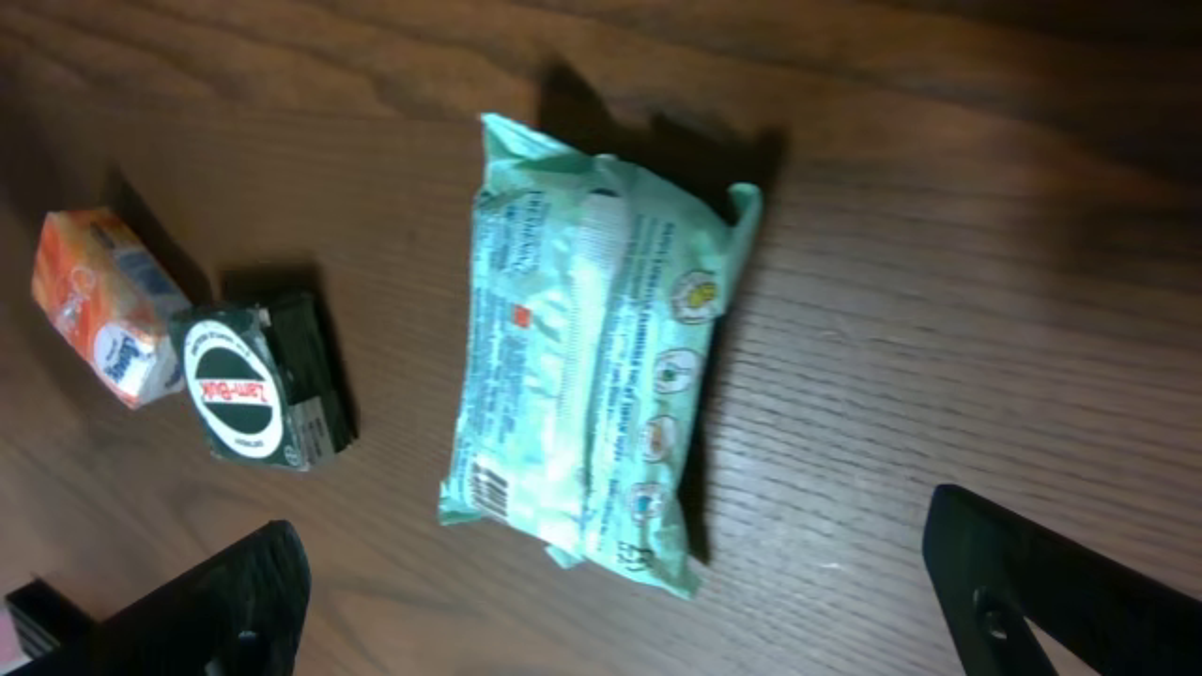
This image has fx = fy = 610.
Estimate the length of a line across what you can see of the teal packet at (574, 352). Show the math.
True size: about 6.1 cm
Edges: (469, 335), (701, 374)
Apparent size = sqrt((701 - 469)^2 + (374 - 335)^2) = 235 px
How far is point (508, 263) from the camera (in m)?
0.145
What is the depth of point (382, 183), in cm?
19.6
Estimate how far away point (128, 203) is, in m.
0.267
